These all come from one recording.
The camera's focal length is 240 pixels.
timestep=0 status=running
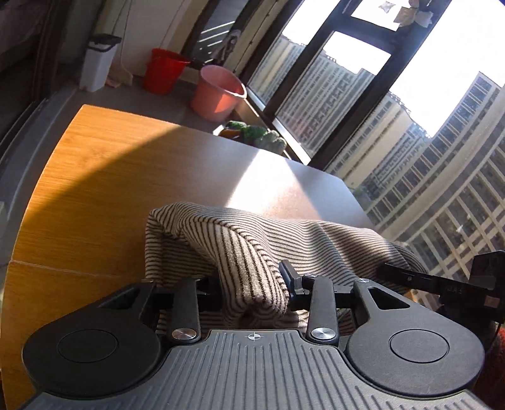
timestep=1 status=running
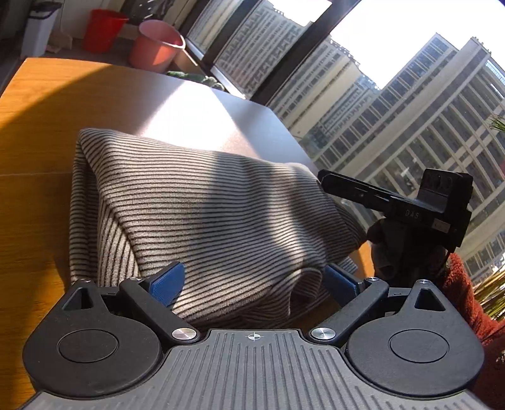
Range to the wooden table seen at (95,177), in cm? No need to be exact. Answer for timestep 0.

20 cm

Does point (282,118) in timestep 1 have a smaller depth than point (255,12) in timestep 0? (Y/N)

Y

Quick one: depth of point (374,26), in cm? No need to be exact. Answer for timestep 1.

80 cm

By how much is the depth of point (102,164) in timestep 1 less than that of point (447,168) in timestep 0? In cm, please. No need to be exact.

63 cm

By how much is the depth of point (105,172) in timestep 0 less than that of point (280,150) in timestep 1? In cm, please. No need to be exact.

23 cm

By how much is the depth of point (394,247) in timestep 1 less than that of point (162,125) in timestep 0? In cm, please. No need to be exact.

11 cm

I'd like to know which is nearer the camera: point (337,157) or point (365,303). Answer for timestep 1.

Point (365,303)

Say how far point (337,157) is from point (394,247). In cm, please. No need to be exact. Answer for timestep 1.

96 cm

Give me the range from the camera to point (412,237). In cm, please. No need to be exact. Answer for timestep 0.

91 cm

